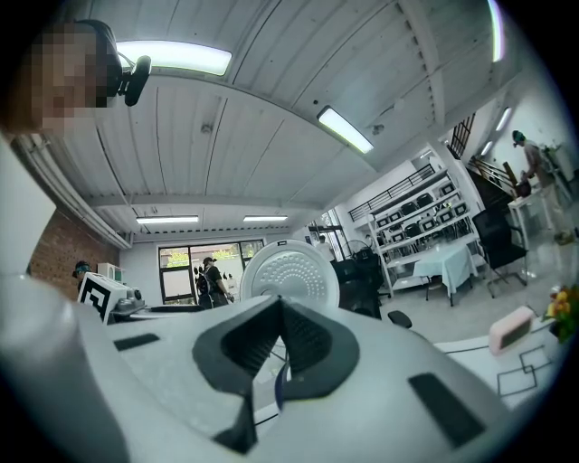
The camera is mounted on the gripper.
**What's the depth of the point at (300, 140) in this frame? Report lengths in feet. Roughly is fine.**
6 feet.

**What distance separates the lid near (288, 269) from the camera? Report lengths in feet. Roughly is fine.**
1 foot.

**Please tell me the depth of the point at (194, 128) as seen from the camera. Report lengths in feet. Roughly is fine.**
4 feet.

**Tell me the distance between the point at (334, 174) and the lid near (288, 269). Report lengths in feet. Roughly is fine.**
10 feet.

**What's the range from the camera to the point at (347, 209)? Report lengths in feet. Roughly is fine.**
20 feet.

**In terms of distance from the camera, does the point at (334, 174) exceed the point at (174, 178)? Reply YES or NO.**
YES.

**How far does the point at (260, 204) lie from the point of view of this shot? Report lengths in feet. Roughly is fine.**
10 feet.

**In the actual world, the point at (347, 209) is how far from the point at (174, 178)? Report lengths in feet. Roughly is fine.**
22 feet.

